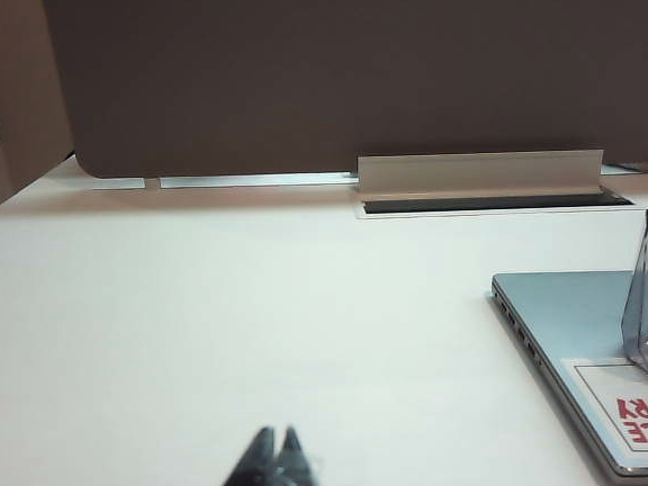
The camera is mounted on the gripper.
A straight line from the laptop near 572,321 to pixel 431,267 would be 16.2 cm long.
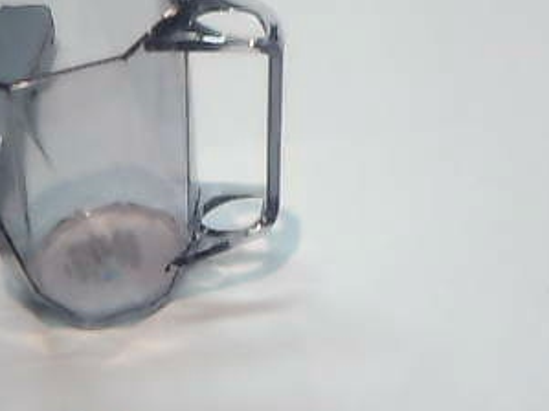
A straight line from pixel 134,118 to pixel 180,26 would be 2.9 cm long.
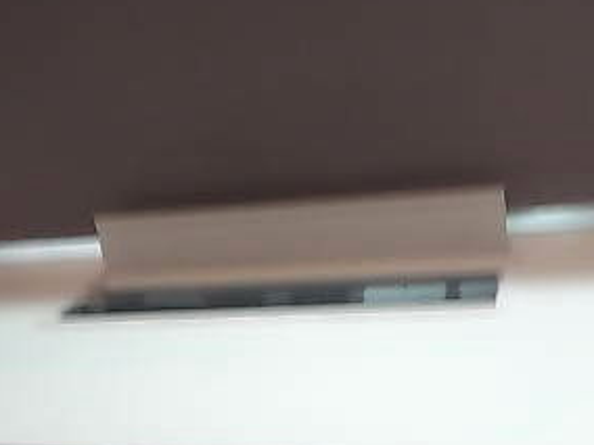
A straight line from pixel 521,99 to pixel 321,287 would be 21.4 cm long.
